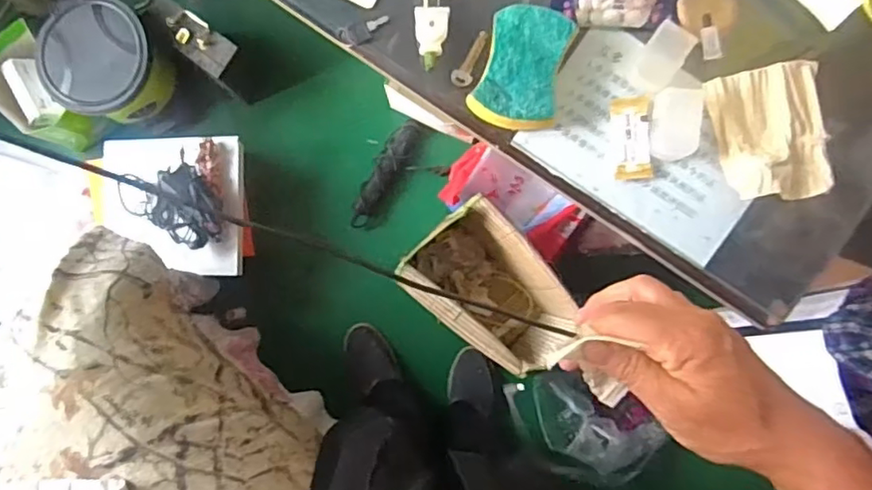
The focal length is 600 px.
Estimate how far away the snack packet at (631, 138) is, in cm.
54.6
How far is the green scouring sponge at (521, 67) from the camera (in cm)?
53.7
